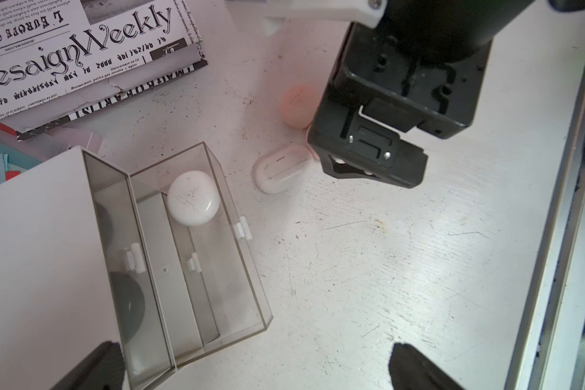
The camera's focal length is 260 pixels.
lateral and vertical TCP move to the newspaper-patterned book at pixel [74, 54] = Left by 0.221 meters, up by 0.105 meters
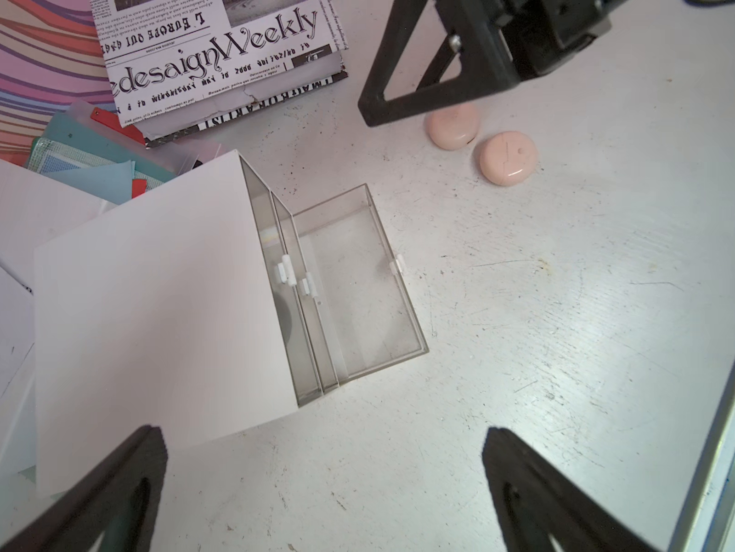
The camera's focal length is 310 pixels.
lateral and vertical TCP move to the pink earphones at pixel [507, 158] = Right by 0.158 meters, up by 0.046 meters
